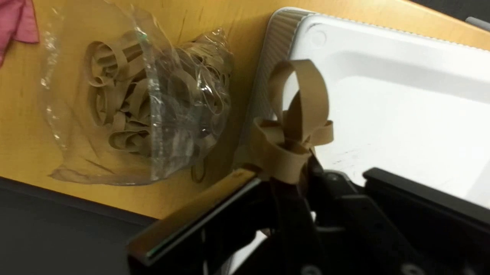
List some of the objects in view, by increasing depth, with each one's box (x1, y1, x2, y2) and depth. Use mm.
white plastic tray: [249, 8, 490, 207], 266 mm
clear plastic bag: [40, 0, 233, 185], 301 mm

